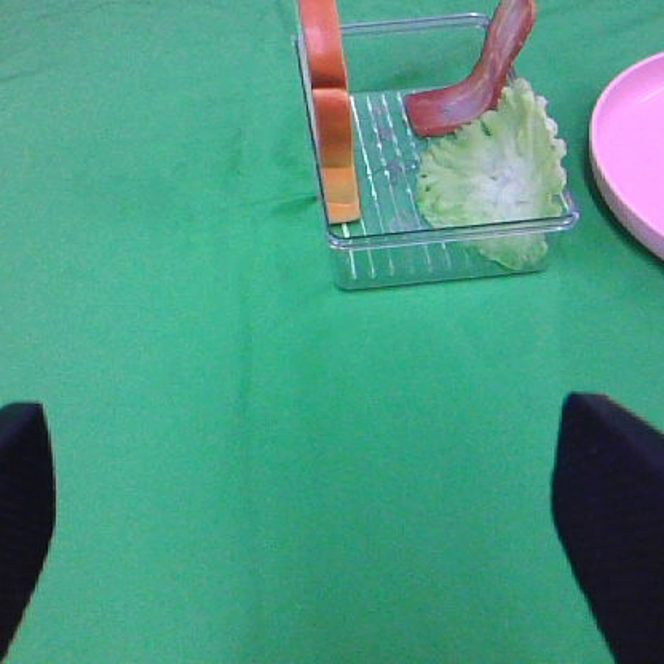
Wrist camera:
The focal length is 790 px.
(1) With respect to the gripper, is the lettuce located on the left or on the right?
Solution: right
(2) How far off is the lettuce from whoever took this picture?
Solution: approximately 48.5 cm
